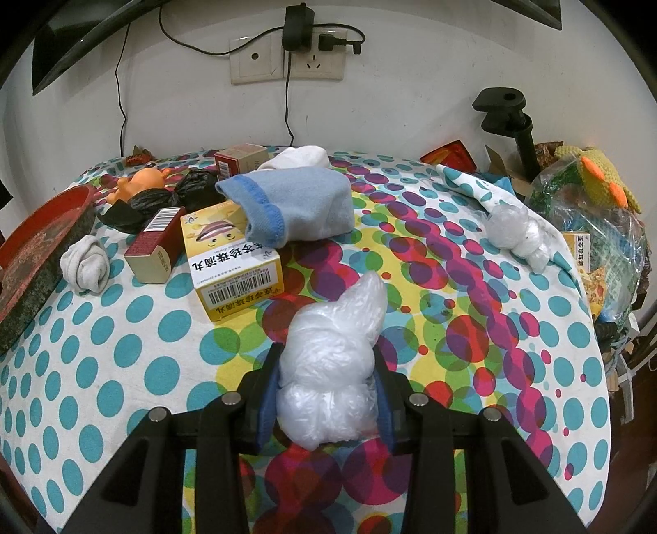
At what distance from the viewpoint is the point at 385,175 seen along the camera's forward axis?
292 millimetres

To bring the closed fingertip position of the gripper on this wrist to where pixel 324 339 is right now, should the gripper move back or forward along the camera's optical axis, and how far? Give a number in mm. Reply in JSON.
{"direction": "back", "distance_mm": 38}

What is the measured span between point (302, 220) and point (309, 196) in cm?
1.9

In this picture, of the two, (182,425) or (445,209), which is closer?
(182,425)

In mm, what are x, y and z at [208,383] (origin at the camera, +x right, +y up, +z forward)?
(-60, -52, 114)

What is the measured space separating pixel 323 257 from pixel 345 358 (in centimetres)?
10.5

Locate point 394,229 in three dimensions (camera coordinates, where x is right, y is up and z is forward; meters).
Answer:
(0.061, 0.047, 0.209)

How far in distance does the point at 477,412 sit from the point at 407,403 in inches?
2.85

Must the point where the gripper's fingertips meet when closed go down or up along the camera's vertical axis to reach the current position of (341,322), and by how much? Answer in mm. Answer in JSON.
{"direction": "up", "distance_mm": 22}

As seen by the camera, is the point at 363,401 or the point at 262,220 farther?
the point at 262,220

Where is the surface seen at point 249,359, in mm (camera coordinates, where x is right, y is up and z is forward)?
(-40, -40, 126)

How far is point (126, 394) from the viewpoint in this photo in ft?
0.333

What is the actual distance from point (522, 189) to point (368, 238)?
29.2cm

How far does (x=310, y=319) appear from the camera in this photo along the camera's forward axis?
10.0 cm

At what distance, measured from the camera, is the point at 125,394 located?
0.101 metres

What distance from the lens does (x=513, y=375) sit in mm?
117

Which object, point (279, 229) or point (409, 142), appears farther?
point (409, 142)

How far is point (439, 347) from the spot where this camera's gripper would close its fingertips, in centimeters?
6.7

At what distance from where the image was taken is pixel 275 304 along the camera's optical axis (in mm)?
152

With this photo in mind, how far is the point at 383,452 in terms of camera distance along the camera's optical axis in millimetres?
95

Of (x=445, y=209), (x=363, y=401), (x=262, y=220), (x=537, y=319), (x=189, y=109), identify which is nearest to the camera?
(x=363, y=401)

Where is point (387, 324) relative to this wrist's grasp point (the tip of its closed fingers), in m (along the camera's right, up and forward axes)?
(0.036, 0.013, 0.014)

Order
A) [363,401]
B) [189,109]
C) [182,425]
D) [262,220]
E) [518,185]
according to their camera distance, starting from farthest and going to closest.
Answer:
[189,109] > [518,185] > [262,220] > [363,401] > [182,425]

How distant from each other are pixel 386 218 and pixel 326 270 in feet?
0.292

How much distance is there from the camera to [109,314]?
136 millimetres

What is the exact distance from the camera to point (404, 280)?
0.553 feet

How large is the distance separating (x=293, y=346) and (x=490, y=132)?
38.1cm
